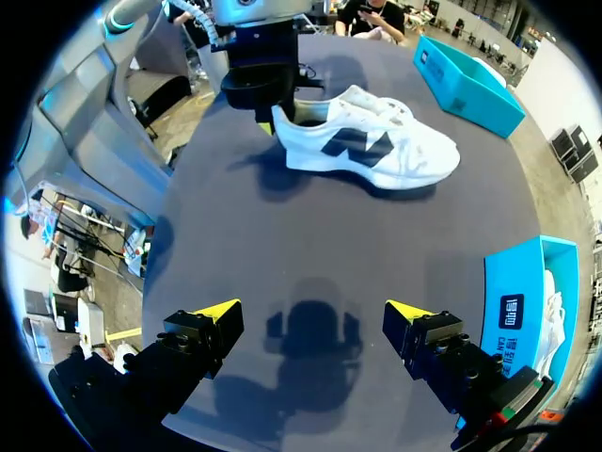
The spot at 277,359 sits 23.8 centimeters from the camera.
Measured in 3D, the distance from the spot at 202,383 to the spot at 277,359 is 15.3 centimeters.
Of the two, the spot at 194,343 and the spot at 290,214, the farther is the spot at 290,214.
